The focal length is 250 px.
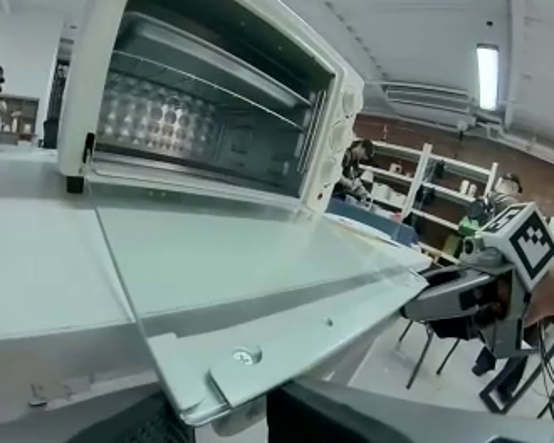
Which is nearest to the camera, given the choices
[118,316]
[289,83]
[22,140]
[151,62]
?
[118,316]

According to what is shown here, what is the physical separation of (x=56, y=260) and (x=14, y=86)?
5.014 metres

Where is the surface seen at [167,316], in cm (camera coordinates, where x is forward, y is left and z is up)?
(9.9, 4.8, -4.2)

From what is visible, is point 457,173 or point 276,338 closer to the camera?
point 276,338

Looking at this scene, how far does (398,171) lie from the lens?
403.8 centimetres

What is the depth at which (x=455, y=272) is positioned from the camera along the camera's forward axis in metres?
0.273

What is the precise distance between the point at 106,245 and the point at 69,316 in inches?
2.15

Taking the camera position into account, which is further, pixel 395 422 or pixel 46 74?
pixel 46 74

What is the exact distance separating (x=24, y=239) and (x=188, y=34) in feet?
0.871

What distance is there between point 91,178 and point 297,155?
1.067 feet

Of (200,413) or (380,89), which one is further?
(380,89)

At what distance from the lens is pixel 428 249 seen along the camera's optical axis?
11.474 feet

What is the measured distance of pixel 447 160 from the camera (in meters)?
3.439

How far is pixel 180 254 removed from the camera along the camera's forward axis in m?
0.141

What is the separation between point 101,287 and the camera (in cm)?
9.9

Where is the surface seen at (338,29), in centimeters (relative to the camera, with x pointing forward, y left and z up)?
(277.2, -80.6, 231.5)

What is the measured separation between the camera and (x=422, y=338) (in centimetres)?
200.2

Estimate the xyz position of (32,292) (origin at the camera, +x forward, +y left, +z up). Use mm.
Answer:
(80, 111, -30)

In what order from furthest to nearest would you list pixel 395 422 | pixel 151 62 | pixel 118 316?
pixel 151 62, pixel 118 316, pixel 395 422

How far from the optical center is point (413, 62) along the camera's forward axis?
10.037ft

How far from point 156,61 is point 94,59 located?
10.1cm

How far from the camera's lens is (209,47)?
26.7cm

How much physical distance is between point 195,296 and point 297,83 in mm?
379
